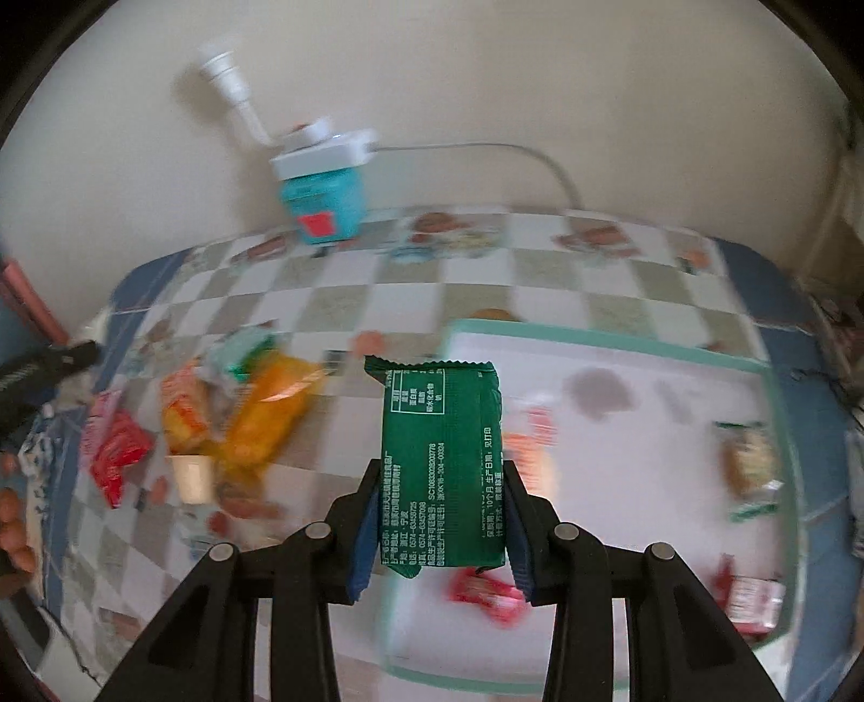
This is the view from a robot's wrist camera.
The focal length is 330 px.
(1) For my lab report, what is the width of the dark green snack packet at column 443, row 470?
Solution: ~3.9 cm
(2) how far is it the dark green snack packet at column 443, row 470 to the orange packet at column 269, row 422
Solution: ~15.9 cm
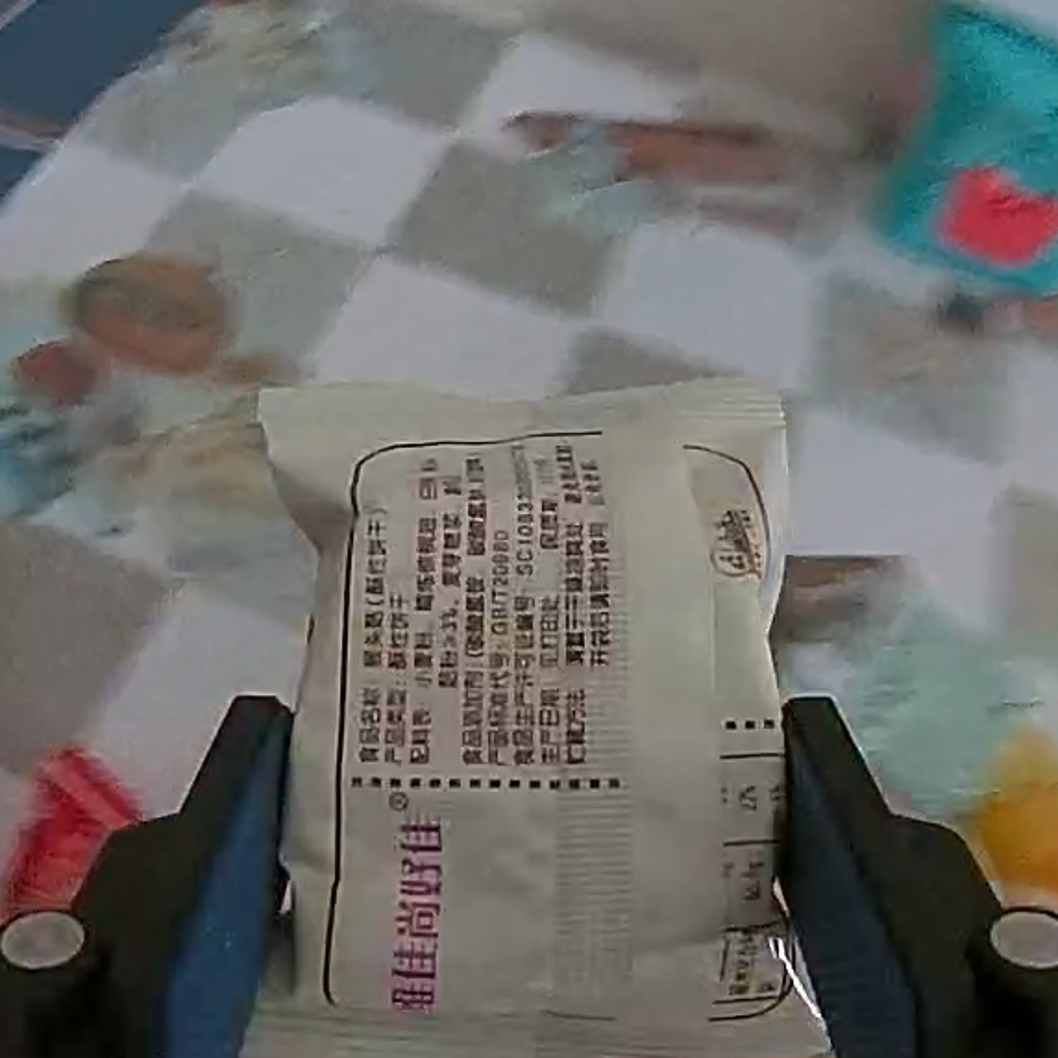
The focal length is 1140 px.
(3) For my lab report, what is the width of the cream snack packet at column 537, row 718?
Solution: ~4.8 cm
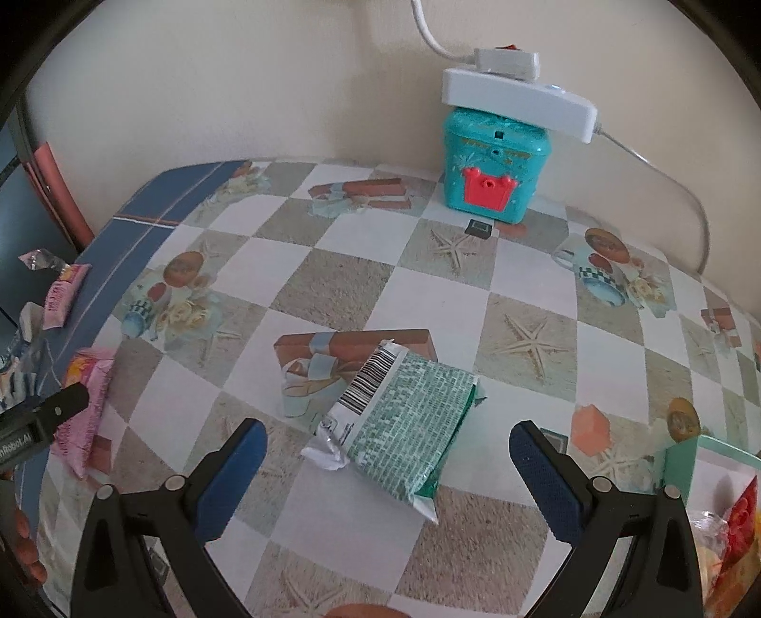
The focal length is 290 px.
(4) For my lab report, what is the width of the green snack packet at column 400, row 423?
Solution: ~5.1 cm
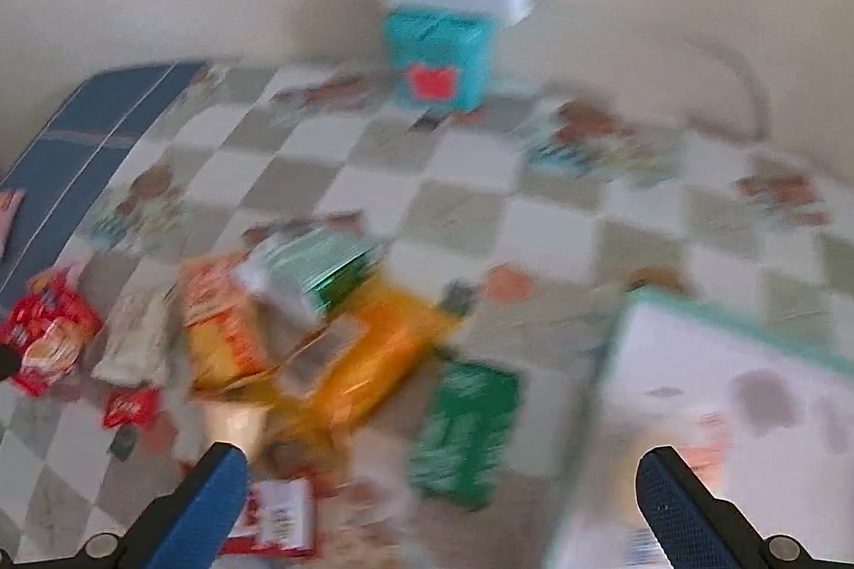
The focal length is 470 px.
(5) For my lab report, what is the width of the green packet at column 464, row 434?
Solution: ~4.2 cm
